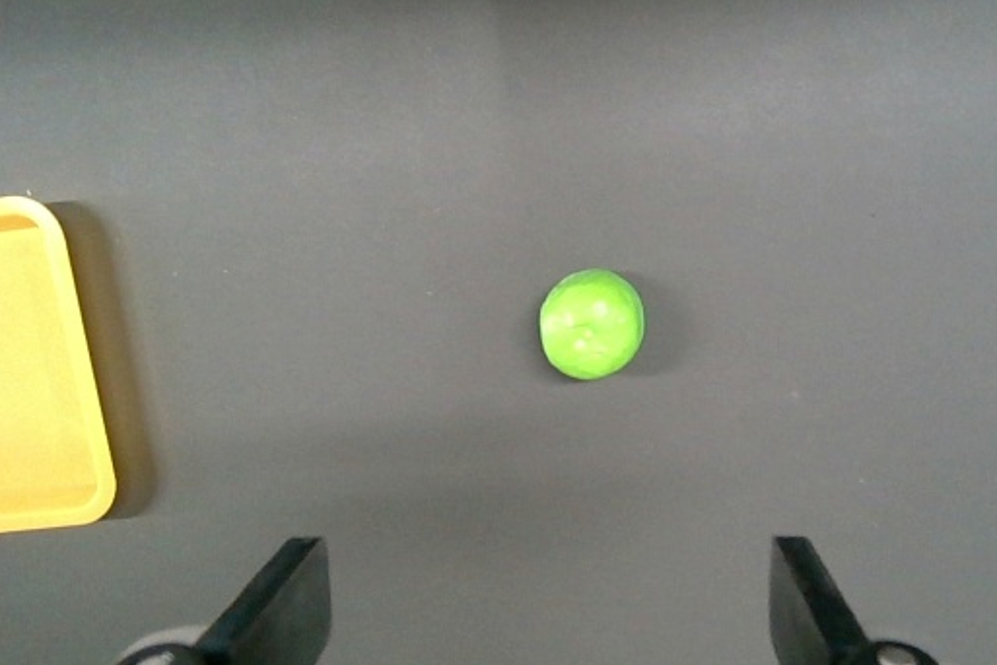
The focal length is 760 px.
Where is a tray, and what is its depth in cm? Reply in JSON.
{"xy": [32, 442], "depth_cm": 62.1}
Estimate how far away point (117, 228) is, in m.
0.595
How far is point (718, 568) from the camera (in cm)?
60.2
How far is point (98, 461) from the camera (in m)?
0.599
